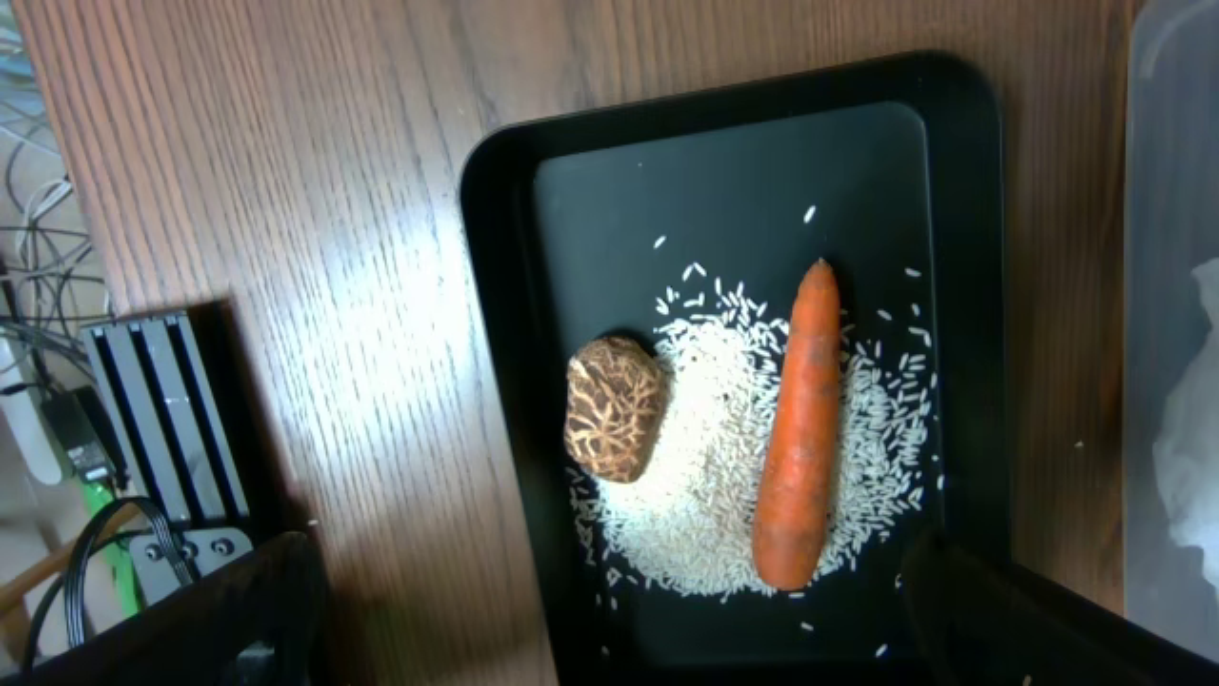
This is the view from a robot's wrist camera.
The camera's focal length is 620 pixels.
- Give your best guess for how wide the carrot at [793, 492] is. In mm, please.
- 24 mm
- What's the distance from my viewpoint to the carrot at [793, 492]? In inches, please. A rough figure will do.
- 10 in
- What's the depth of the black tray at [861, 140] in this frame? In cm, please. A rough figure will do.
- 24 cm
